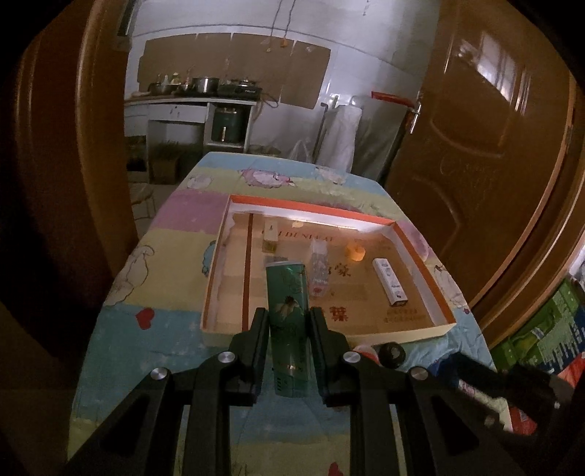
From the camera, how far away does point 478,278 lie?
49.9 centimetres

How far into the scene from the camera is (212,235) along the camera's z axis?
0.300 m

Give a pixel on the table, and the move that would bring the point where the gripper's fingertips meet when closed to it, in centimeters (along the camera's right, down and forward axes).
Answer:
[176,234], offset (-15.9, -6.5, 15.3)

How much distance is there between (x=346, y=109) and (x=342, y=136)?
19.0 cm

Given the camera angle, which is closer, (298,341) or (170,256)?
(298,341)

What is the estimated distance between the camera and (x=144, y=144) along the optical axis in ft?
4.599

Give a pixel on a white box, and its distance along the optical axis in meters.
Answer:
(391, 281), 0.287 meters

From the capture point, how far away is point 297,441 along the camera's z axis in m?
0.137

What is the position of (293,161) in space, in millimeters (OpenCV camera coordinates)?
(8, -275, 618)

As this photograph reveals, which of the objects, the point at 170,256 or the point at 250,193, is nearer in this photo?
the point at 170,256

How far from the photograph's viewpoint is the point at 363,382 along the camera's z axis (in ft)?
0.212

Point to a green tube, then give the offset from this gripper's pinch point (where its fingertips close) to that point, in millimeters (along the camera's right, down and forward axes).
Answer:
(289,319), offset (0, -1, -12)

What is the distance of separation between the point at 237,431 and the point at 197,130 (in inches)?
78.34

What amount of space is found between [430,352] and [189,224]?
372 mm

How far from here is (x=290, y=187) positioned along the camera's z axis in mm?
472

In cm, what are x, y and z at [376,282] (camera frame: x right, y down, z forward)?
(12.0, 3.7, 29.6)

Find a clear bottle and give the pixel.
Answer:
(318, 273)

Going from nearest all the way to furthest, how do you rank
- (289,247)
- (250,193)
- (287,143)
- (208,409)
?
(208,409) < (289,247) < (250,193) < (287,143)

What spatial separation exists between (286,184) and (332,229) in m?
0.178

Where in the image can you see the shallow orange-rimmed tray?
[414, 263]

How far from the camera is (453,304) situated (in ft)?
0.998

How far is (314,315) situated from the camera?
112mm

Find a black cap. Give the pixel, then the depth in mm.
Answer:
(392, 353), 205 mm
